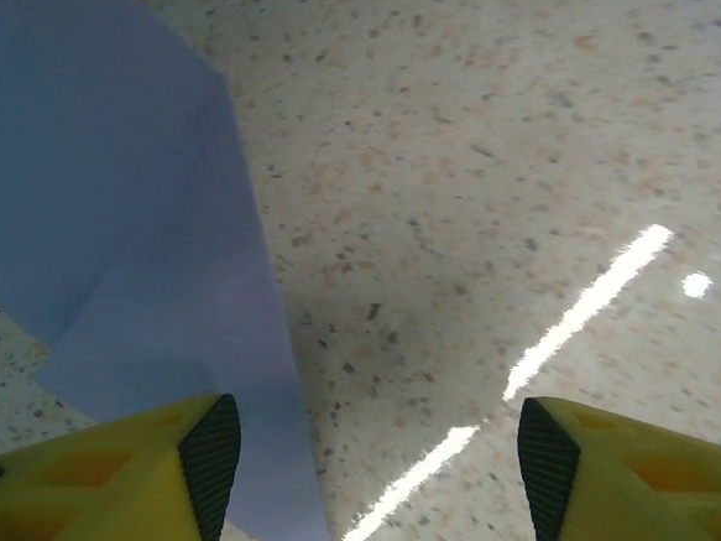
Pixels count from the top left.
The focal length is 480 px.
(1) Along the viewing direction, how far away is the paper at (121, 249)?
Solution: About 13.8cm.
(2) In this picture, the paper at (121, 249) is left of the gripper or right?
Solution: From what I can see, left.
